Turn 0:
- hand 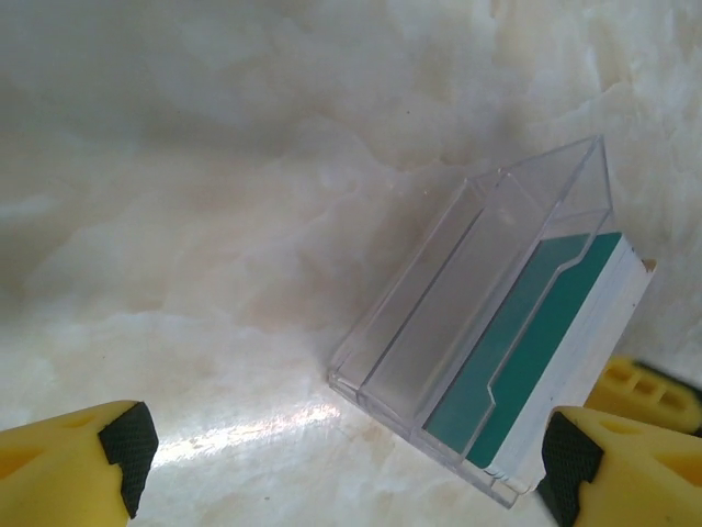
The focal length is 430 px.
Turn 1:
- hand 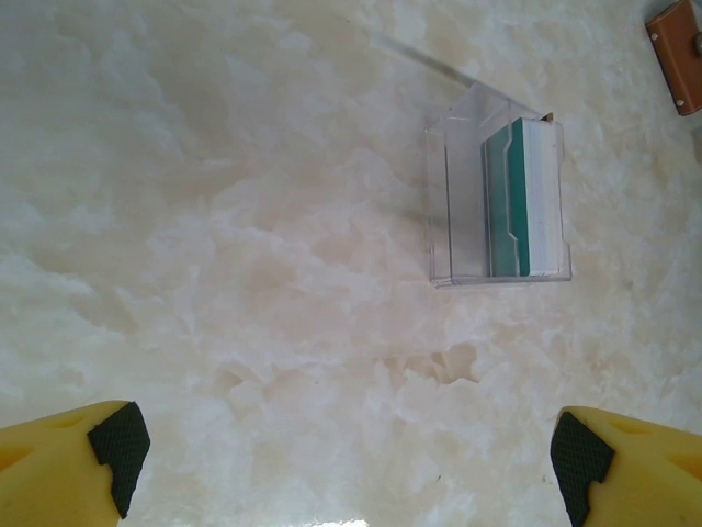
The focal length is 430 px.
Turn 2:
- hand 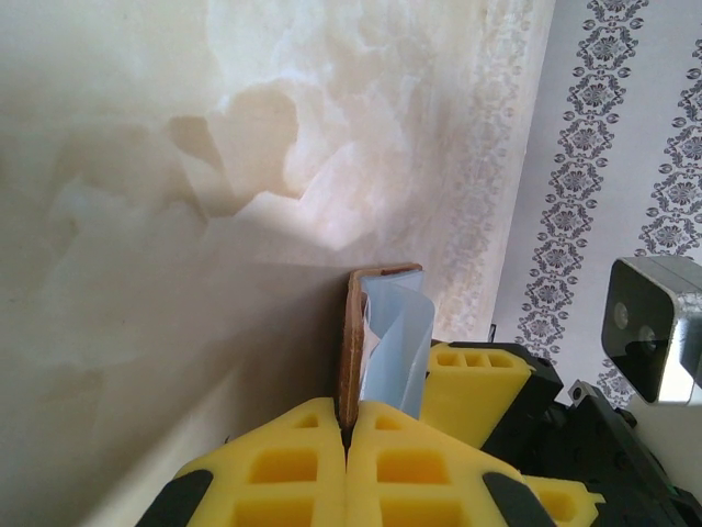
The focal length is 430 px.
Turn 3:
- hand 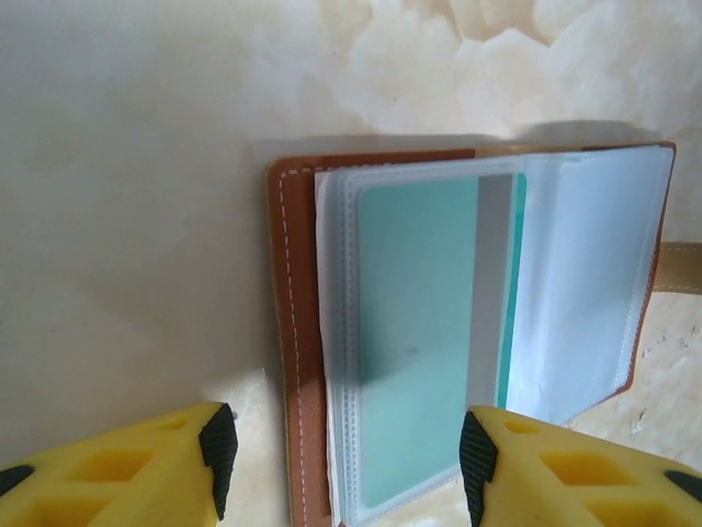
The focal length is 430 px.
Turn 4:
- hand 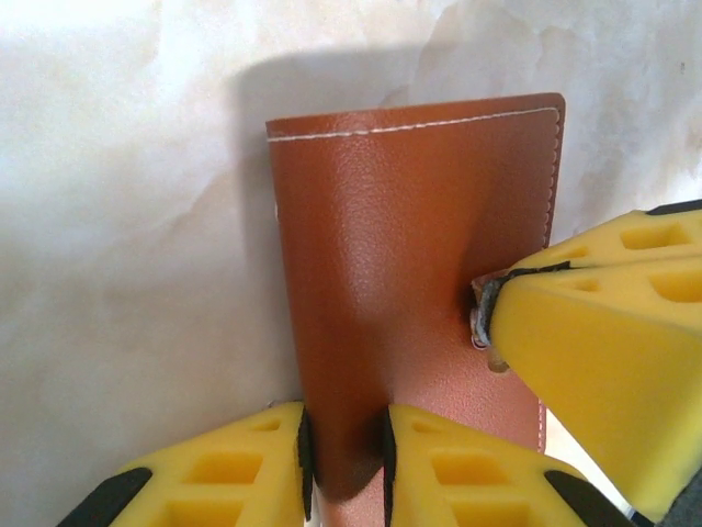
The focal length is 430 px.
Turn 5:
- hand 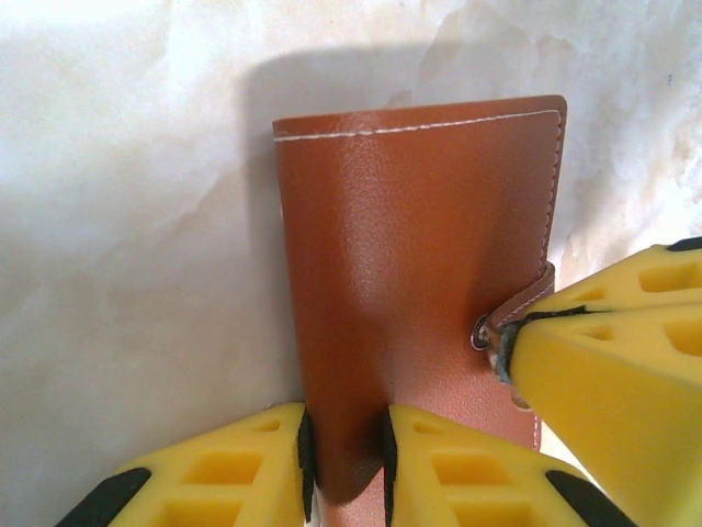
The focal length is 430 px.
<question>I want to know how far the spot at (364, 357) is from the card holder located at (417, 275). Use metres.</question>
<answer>0.019 m.</answer>
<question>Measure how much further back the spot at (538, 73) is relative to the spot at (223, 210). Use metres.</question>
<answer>0.047 m.</answer>
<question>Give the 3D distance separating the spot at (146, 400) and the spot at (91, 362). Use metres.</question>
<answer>0.011 m.</answer>
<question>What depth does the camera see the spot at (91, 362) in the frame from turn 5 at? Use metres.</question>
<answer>0.067 m.</answer>
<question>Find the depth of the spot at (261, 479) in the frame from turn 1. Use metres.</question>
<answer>0.218 m.</answer>
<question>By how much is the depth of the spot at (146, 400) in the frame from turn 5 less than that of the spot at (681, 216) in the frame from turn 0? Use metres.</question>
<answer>0.243 m.</answer>
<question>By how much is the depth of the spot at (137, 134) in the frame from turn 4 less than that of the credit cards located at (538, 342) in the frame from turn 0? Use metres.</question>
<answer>0.070 m.</answer>
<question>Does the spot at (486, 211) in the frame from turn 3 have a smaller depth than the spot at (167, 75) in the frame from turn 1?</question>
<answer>Yes.</answer>
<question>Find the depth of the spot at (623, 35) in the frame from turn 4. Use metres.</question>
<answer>0.142 m.</answer>
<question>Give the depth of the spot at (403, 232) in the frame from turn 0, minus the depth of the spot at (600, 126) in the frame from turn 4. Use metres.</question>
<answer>0.030 m.</answer>
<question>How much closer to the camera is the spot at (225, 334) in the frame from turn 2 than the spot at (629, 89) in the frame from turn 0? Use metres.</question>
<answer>0.146 m.</answer>
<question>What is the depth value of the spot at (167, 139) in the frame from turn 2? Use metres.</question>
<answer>0.075 m.</answer>
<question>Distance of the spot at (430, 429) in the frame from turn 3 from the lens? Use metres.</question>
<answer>0.121 m.</answer>
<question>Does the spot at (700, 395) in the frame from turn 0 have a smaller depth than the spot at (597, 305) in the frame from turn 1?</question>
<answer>Yes.</answer>
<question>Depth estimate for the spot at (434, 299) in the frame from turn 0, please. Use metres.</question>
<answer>0.190 m.</answer>
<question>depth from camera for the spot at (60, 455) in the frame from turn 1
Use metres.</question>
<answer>0.068 m.</answer>
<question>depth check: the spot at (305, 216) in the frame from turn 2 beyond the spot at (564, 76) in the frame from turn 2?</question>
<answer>No.</answer>
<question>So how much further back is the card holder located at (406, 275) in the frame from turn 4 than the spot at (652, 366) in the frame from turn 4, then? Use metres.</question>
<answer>0.023 m.</answer>
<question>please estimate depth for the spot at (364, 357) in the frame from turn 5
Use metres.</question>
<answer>0.082 m.</answer>
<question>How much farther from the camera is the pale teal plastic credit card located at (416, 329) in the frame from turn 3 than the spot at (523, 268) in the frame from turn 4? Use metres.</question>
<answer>0.024 m.</answer>
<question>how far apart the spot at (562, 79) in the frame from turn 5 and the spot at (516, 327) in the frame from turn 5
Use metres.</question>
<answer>0.087 m.</answer>
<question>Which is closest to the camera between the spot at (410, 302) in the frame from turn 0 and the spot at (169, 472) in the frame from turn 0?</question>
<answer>The spot at (169, 472) in the frame from turn 0.</answer>
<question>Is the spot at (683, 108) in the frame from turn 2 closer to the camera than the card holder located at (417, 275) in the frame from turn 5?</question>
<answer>No.</answer>
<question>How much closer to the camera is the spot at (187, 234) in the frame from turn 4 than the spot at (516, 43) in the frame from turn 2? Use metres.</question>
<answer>0.284 m.</answer>
